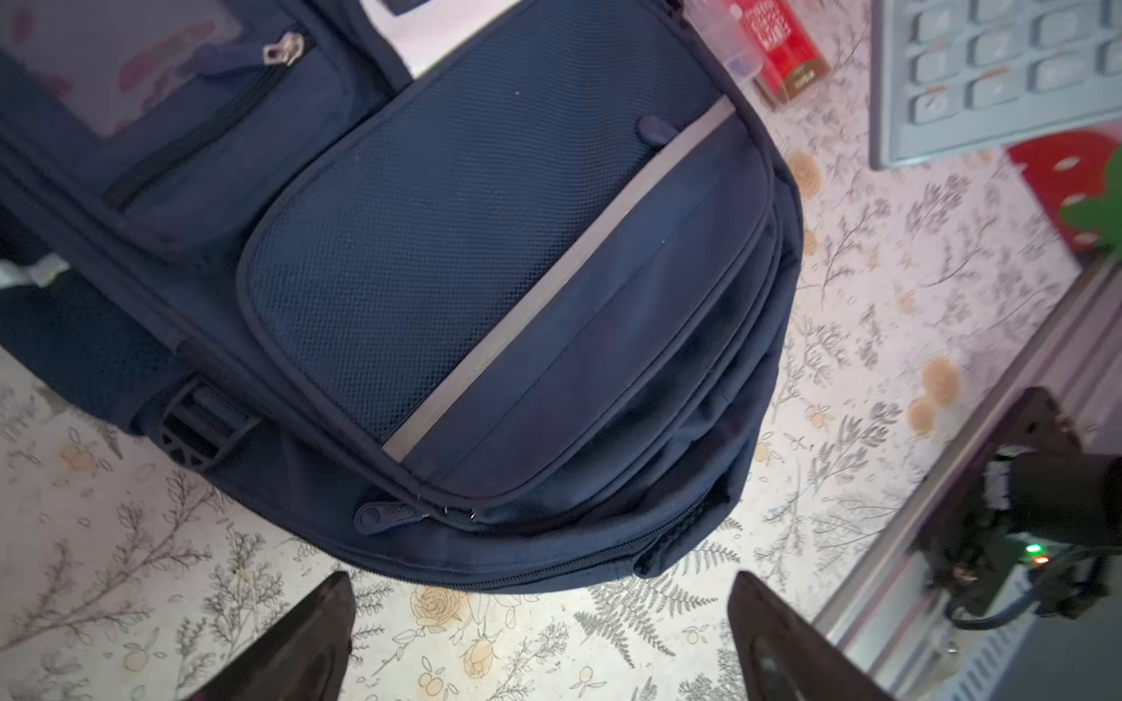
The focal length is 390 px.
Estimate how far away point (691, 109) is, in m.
0.196
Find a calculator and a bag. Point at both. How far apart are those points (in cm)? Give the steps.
Calculator: at (987, 71), depth ≈ 11.5 cm
Bag: at (430, 302), depth ≈ 17.4 cm
Offset across the image ≈ 18.8 cm
Depth offset = 17.4 − 11.5 = 5.9 cm
Straight-line distance = √(offset across the image² + depth offset²) = √(18.8² + 5.9²) = 19.7 cm
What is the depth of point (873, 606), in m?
0.286
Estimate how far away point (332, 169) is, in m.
0.168
